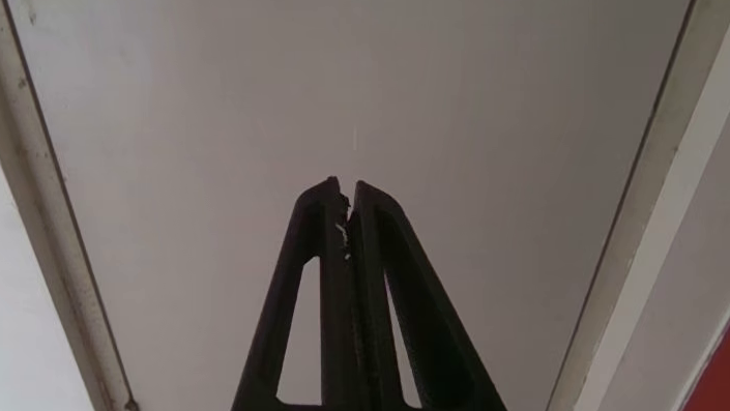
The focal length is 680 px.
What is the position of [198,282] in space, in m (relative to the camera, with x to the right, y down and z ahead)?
(-0.167, 0.077, 0.655)

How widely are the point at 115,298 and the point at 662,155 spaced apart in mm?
527

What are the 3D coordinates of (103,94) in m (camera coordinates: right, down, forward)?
(-0.210, -0.089, 0.524)

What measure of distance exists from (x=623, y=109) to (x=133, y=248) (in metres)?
0.449

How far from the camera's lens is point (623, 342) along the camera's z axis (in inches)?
27.90

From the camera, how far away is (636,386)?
74.8 cm

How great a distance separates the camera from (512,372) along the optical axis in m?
0.778

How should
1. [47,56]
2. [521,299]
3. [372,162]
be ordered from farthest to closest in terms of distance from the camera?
1. [521,299]
2. [372,162]
3. [47,56]

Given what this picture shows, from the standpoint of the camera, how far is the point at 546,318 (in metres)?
0.726

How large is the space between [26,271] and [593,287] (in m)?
0.554

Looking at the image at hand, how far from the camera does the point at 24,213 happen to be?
0.556 metres

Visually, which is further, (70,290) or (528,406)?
(528,406)

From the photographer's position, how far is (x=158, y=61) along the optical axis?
0.512 meters

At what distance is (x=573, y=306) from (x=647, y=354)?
0.286 feet

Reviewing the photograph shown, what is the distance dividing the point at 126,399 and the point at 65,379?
91 mm

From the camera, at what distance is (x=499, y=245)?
657 millimetres

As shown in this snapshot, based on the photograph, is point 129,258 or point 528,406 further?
point 528,406

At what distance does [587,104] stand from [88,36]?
39.8cm

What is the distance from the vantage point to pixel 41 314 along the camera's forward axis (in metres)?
0.627

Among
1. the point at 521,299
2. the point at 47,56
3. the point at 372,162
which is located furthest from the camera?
the point at 521,299

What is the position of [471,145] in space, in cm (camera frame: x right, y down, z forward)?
(8.8, -5.0, 58.5)

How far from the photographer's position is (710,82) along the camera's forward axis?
56.0 centimetres
